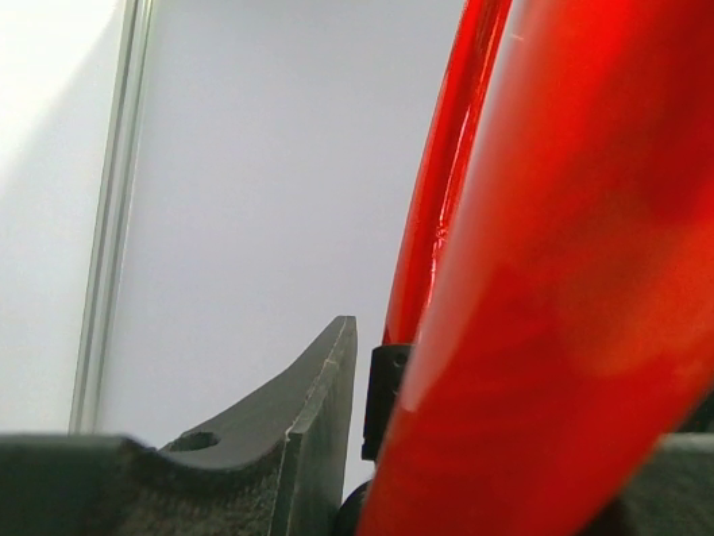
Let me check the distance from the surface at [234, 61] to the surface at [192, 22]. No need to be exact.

87 mm

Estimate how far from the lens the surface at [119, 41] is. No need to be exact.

825 mm

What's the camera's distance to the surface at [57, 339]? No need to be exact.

838 mm

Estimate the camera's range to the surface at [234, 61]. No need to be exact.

808 mm

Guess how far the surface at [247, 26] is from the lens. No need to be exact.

801 mm

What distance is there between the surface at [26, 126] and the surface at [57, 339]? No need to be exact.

294 mm

